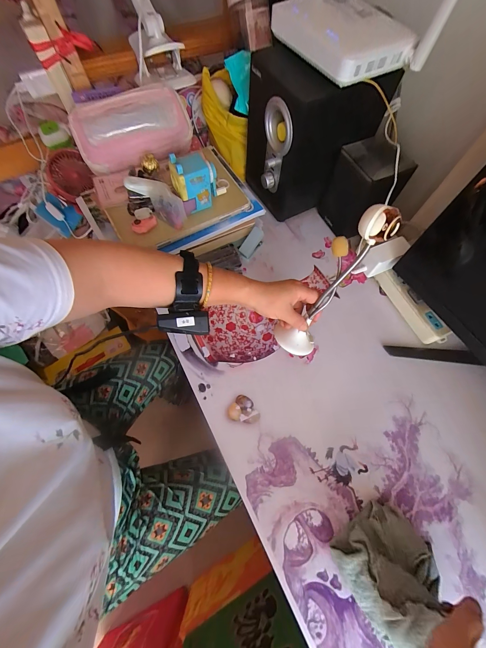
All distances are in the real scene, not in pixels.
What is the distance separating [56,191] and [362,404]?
2.253ft

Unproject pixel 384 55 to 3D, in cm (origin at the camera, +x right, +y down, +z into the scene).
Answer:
(19.0, -36.3, 35.1)

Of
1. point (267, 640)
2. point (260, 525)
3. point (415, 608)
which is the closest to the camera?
point (415, 608)

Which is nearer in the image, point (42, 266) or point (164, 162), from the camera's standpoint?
point (42, 266)

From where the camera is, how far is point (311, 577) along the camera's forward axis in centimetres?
33.6

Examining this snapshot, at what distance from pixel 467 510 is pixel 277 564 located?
0.914 ft

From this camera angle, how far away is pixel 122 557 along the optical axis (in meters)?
0.433

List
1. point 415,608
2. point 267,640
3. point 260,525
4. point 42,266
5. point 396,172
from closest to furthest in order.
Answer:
point 42,266 < point 415,608 < point 260,525 < point 396,172 < point 267,640

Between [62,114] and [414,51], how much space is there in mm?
1054

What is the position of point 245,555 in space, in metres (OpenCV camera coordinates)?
(0.008, 0.738, 0.829)

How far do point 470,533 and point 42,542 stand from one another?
1.668 feet

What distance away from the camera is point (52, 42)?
467 millimetres

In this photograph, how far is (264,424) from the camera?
41.0cm

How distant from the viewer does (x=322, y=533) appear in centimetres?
36.0

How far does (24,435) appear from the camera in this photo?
22.8cm

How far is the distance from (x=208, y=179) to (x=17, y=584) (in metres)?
0.496

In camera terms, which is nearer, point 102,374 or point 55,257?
point 55,257

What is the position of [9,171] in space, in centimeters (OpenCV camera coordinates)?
(-65.2, -42.5, 72.6)

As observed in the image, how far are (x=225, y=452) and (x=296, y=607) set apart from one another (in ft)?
0.647

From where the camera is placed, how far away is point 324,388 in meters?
0.442

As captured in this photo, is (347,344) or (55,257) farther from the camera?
(347,344)

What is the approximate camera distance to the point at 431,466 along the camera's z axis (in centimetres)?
39.1

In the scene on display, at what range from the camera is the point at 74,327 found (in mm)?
946
